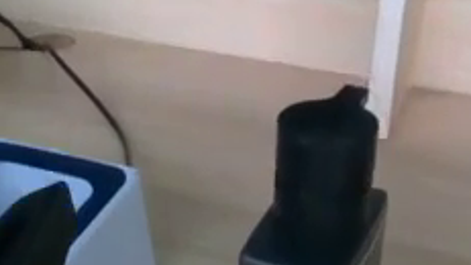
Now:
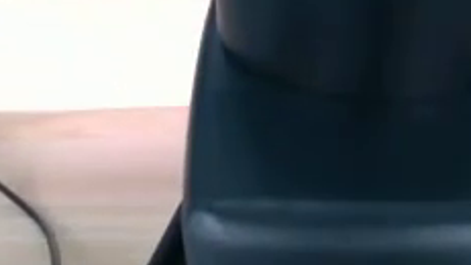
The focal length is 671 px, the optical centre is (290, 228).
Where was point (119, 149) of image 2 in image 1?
[197, 86]
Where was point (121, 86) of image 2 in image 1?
[209, 32]
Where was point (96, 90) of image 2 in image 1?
[187, 31]
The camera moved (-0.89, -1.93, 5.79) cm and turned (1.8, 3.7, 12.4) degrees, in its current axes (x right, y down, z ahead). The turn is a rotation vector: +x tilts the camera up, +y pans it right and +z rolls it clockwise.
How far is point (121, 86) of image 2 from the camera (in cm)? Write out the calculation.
Match in image 1: (209, 32)
Lens distortion: small
Corrected for the turn = (209, 32) rotated by (-1.8, -3.7, -12.4) degrees = (128, 79)
Shift in x = 128 - 121 = 7 px, too small to triangulate
Estimated depth ≈ 53.0 cm
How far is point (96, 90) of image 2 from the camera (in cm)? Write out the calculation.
Match in image 1: (187, 31)
Lens distortion: small
Corrected for the turn = (187, 31) rotated by (-1.8, -3.7, -12.4) degrees = (105, 82)
Shift in x = 105 - 96 = 9 px, too small to triangulate
Estimated depth ≈ 53.8 cm
